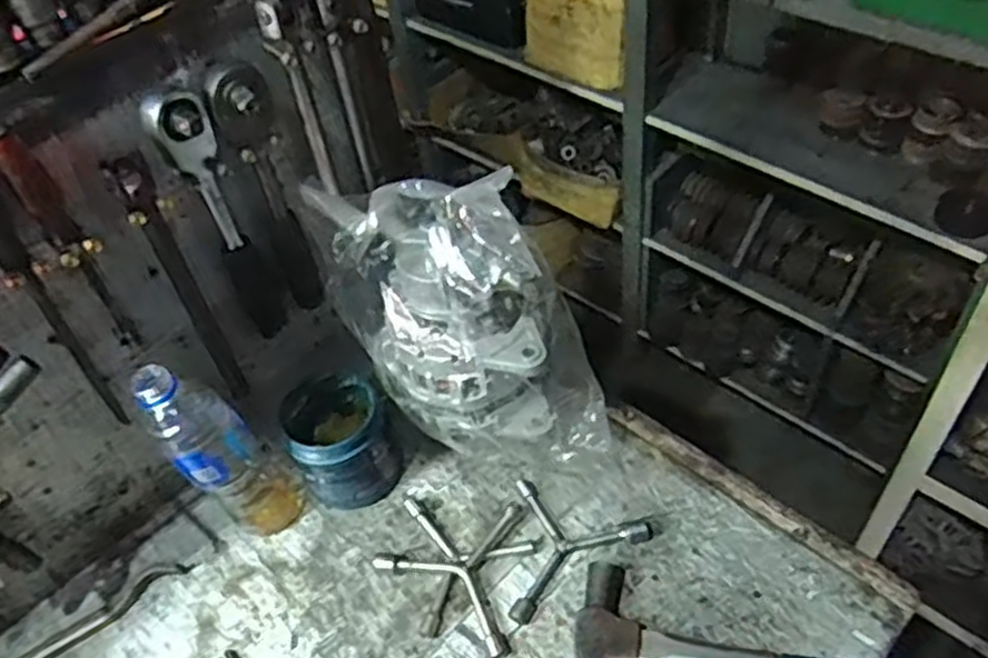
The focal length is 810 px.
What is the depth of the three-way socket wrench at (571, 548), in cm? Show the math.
Edge pixels: (525, 478), (525, 625)
Real span parallel to the image plane ≈ 13.1 cm
Apparent span = 625 - 478 = 147 px
Distance from the camera = focal length · real span / apparent span = 810 · 13.1 / 147 = 72.2 cm
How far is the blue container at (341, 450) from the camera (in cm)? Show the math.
Edge pixels: (320, 377), (363, 508)
Real span parallel to the image plane ≈ 12.7 cm
Apparent span = √((363 - 320)² + (508 - 377)²) = 138 px
Distance from the camera = focal length · real span / apparent span = 810 · 12.7 / 138 = 74.5 cm
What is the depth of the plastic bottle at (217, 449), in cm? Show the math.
Edge pixels: (139, 368), (286, 530)
Real span parallel to the image plane ≈ 18.5 cm
Apparent span = √((286 - 139)² + (530 - 368)²) = 219 px
Distance from the camera = focal length · real span / apparent span = 810 · 18.5 / 219 = 68.4 cm
